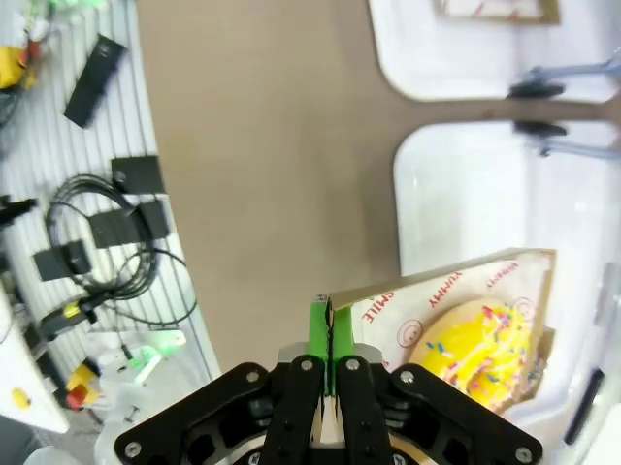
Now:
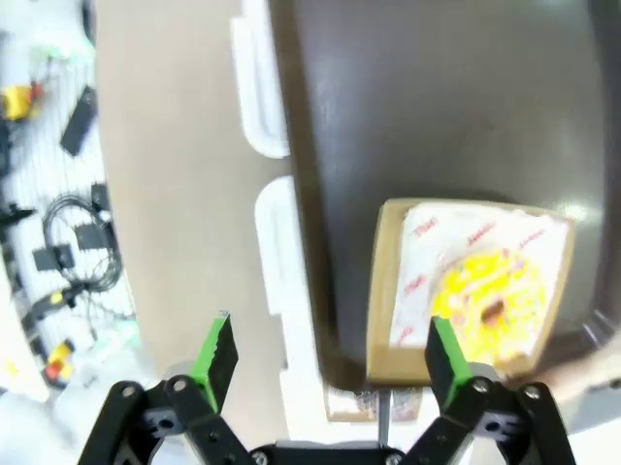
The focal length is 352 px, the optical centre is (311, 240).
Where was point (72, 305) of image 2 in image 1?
[92, 319]
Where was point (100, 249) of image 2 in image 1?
[125, 245]
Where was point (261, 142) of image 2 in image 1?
[406, 79]
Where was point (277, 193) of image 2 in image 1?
[426, 145]
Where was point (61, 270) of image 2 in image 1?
[74, 277]
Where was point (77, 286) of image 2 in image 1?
[97, 294]
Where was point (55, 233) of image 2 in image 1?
[62, 230]
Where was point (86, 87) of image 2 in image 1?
[100, 37]
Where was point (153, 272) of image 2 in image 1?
[231, 266]
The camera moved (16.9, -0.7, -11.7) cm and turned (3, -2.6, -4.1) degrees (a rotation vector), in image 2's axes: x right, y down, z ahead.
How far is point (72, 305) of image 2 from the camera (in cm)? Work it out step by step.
In image 1: (92, 319)
Lens distortion: too large to triangulate
Estimated depth: about 67.6 cm
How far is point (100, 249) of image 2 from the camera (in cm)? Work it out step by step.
In image 1: (125, 245)
Lens distortion: too large to triangulate
Estimated depth: about 65.9 cm
